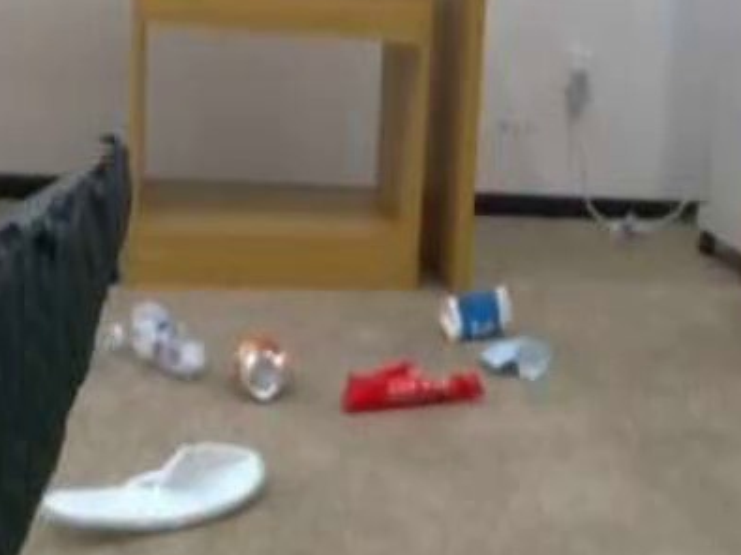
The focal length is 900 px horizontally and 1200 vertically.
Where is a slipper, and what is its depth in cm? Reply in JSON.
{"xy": [207, 482], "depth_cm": 106.1}
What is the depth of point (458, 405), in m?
1.38
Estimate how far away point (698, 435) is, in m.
1.37
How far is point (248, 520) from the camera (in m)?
1.05
